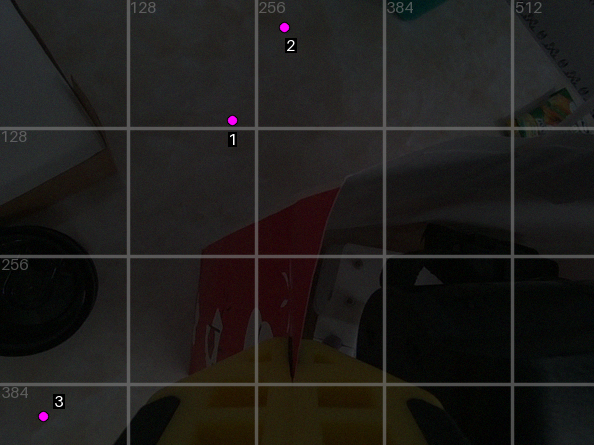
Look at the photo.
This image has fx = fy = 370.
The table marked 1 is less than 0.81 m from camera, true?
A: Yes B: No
A
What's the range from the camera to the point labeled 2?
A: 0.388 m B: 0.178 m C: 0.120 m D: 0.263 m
A
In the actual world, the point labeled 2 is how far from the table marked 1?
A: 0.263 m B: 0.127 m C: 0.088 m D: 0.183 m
B
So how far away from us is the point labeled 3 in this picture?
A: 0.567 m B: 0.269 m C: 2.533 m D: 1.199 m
B
